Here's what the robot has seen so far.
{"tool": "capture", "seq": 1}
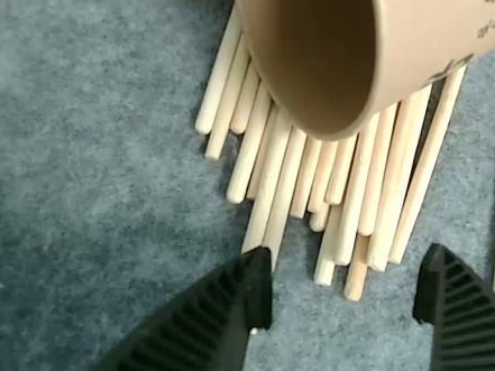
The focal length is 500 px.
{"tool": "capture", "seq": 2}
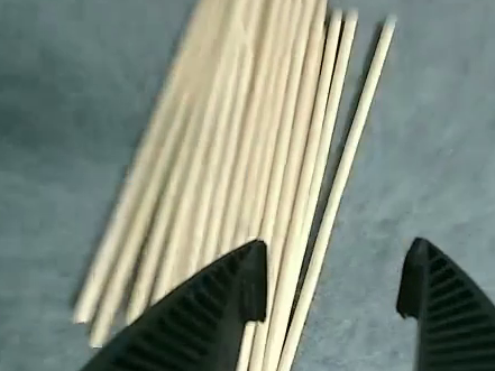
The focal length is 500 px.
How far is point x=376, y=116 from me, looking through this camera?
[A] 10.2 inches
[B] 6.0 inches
A
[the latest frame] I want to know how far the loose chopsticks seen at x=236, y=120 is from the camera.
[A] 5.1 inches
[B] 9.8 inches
B
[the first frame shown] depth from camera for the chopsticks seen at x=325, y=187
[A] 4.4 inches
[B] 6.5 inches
B
